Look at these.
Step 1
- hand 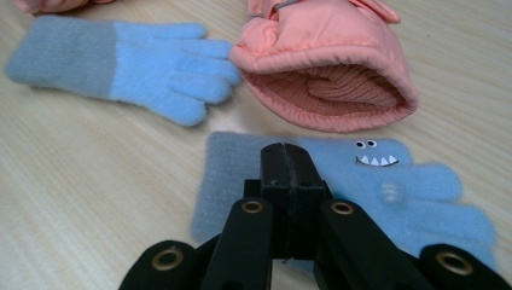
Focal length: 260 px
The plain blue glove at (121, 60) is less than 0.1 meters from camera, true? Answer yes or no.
no
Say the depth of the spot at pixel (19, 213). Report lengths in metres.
0.124
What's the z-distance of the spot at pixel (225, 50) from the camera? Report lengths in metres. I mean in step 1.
0.174
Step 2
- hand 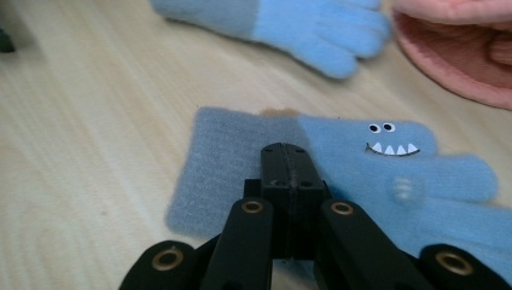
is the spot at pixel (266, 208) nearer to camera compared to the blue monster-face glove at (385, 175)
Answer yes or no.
yes
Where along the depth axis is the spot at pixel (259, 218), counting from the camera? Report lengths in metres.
0.065
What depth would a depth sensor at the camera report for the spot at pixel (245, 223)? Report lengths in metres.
0.063
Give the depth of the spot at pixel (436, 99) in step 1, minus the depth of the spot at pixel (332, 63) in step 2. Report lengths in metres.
0.038
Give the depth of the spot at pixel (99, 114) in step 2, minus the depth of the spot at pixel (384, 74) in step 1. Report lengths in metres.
0.020
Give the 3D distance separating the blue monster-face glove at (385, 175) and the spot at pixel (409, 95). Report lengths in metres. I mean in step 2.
0.061
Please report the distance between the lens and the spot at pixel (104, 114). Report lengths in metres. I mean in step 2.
0.133
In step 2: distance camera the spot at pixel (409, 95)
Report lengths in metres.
0.132
